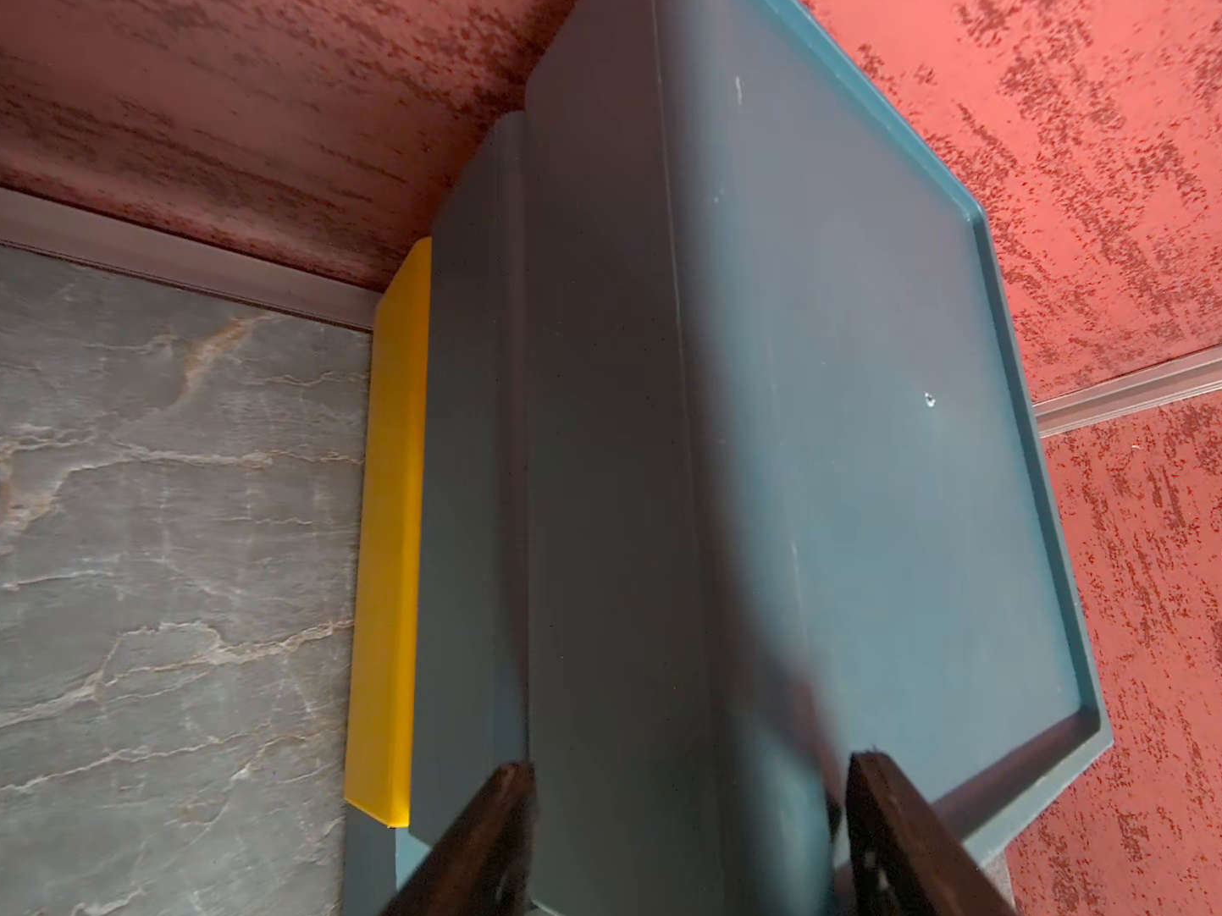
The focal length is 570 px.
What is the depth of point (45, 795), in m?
0.18
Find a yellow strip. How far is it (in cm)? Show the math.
Pixel: (390, 510)
Edge pixels: (376, 819), (399, 269)
Size in pixels = √((399 − 376)² + (819 − 269)²) = 550 px
Real size ≈ 19.5 cm
Depth = focal length × real size ÷ size in pixels = 570 × 19.5 ÷ 550 = 20.2 cm
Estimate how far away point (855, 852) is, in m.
0.09
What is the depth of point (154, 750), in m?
0.20
